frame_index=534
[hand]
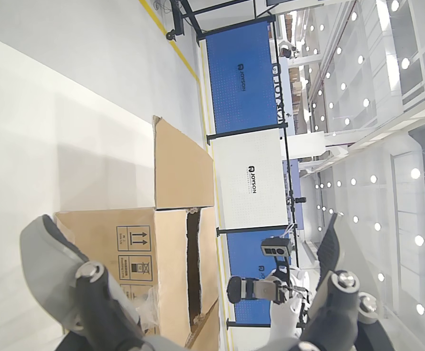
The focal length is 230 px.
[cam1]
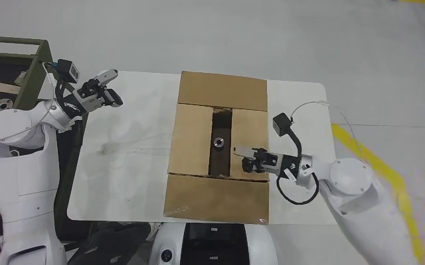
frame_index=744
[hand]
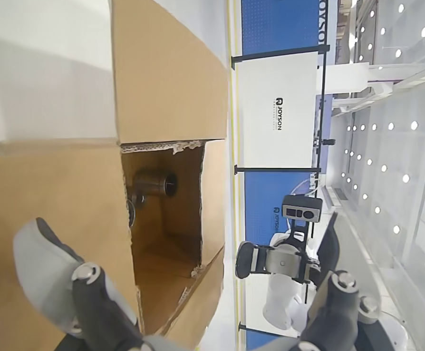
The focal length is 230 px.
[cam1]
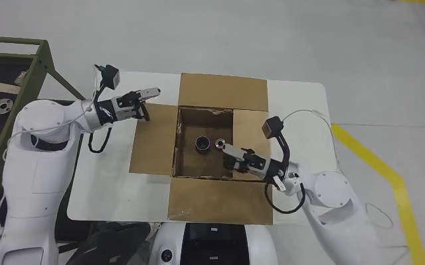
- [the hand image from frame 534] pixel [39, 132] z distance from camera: 0.32 m
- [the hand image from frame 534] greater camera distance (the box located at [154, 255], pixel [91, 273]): The box located at [154, 255]
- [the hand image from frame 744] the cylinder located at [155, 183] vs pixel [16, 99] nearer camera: Pixel [16, 99]
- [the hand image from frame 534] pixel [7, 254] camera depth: 0.24 m
